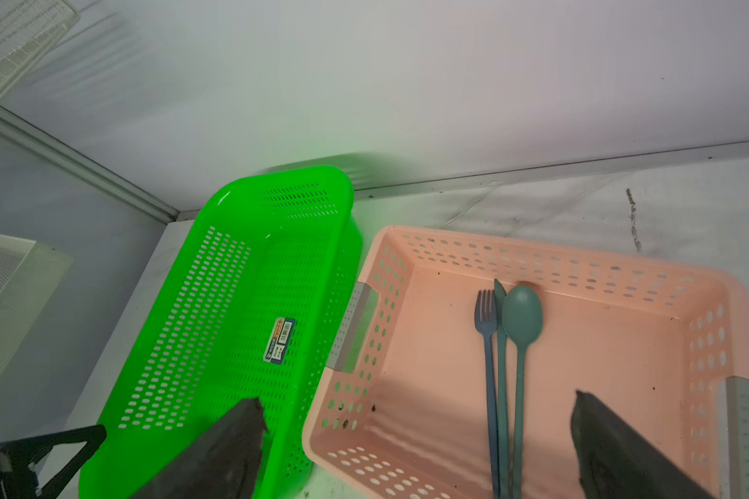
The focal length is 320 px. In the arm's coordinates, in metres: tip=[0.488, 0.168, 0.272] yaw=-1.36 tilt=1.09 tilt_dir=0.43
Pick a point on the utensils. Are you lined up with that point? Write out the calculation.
Utensils: at (502, 386)
Going straight down, the gripper lands at: (514, 439)
Offset right in the picture ≈ -0.004 m
Offset up in the picture ≈ 0.040 m
Picture right, in the arm's axes = (cos(yaw), sin(yaw)) = (cos(-1.36), sin(-1.36)) = (0.209, -0.978)
Picture up, in the arm's axes = (-sin(yaw), cos(yaw)) = (0.978, 0.209)
Move = offset right × picture right + offset up × picture up = -0.004 × (0.209, -0.978) + 0.040 × (0.978, 0.209) = (0.038, 0.012) m
New position = tip + move = (0.488, 0.168) + (0.038, 0.012) = (0.526, 0.180) m
Length of the move = √(0.038² + 0.012²) = 0.040 m
Lined up (within 0.02 m)? 0.040 ≥ 0.02, so no
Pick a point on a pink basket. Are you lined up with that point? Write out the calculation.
Pink basket: at (555, 257)
Going straight down, the gripper lands at: (514, 439)
Offset right in the picture ≈ 0.064 m
Offset up in the picture ≈ 0.123 m
Picture right, in the arm's axes = (cos(yaw), sin(yaw)) = (cos(-1.36), sin(-1.36)) = (0.209, -0.978)
Picture up, in the arm's axes = (-sin(yaw), cos(yaw)) = (0.978, 0.209)
Move = offset right × picture right + offset up × picture up = 0.064 × (0.209, -0.978) + 0.123 × (0.978, 0.209) = (0.134, -0.037) m
New position = tip + move = (0.488, 0.168) + (0.134, -0.037) = (0.622, 0.131) m
Length of the move = √(0.134² + (-0.037)²) = 0.139 m
Lined up (within 0.02 m)? 0.139 ≥ 0.02, so no
